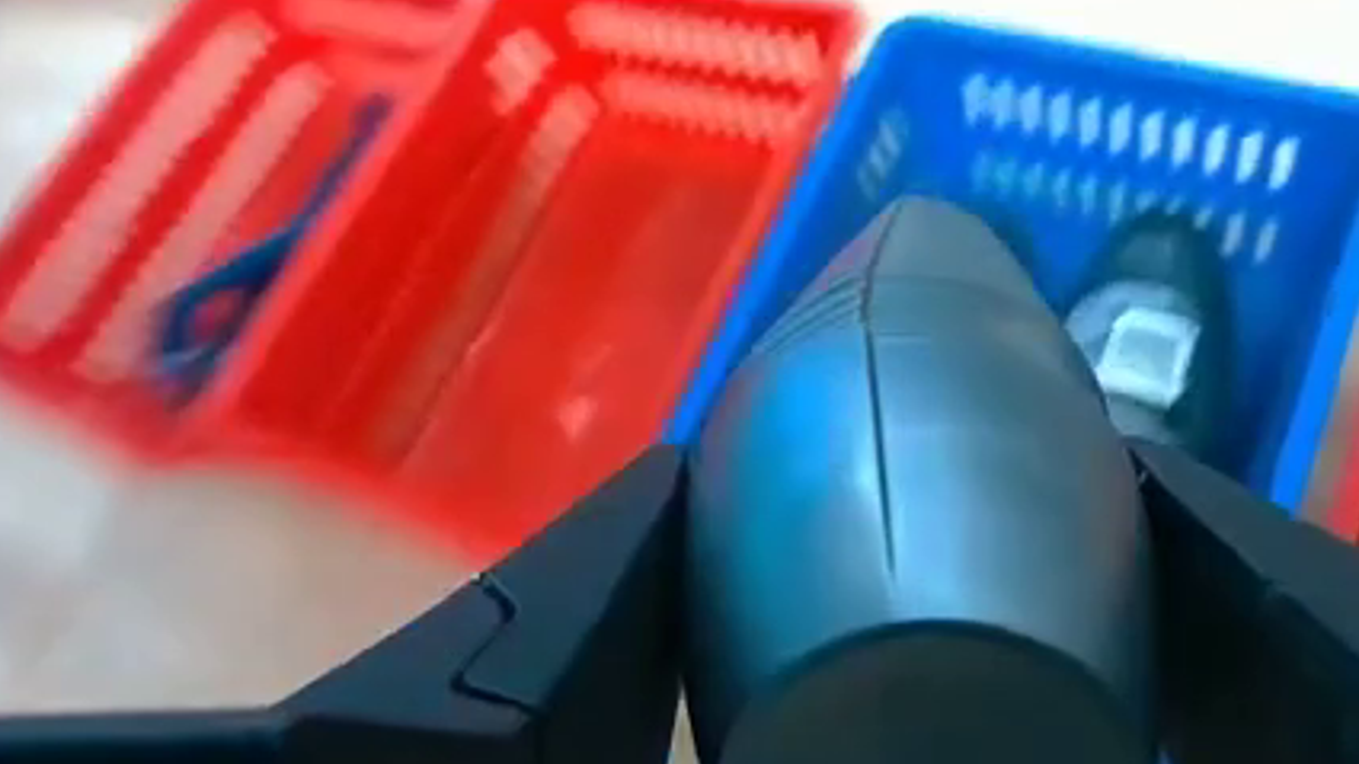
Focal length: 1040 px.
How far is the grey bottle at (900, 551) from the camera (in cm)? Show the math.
Physical span ≈ 3.8 cm
Edge pixels: (685, 551), (1149, 551)
Span in the image = 1149 - 685 = 464 px
Depth = focal length · physical span / span in the image = 1040 · 3.8 / 464 = 8.5 cm
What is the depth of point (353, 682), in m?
0.061
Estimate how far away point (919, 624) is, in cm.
7.1
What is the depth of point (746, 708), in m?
0.074
